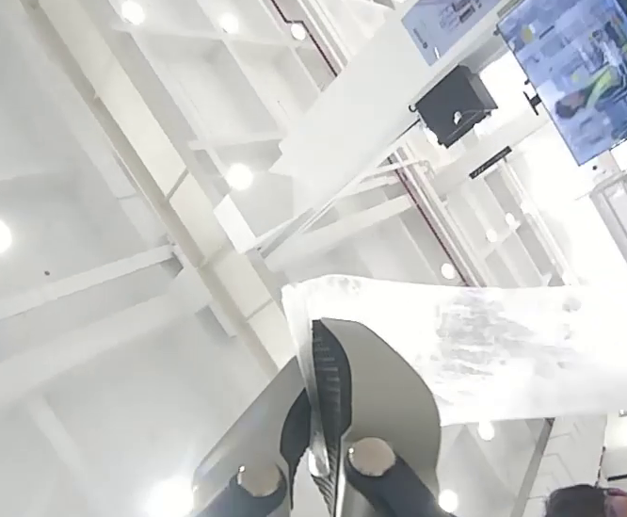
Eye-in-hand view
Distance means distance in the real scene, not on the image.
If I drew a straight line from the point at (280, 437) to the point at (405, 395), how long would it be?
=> 2.8 cm.
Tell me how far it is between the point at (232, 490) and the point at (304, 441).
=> 2.7 cm.
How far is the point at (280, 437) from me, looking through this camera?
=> 9.0 cm.
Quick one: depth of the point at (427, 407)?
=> 9.3 cm.
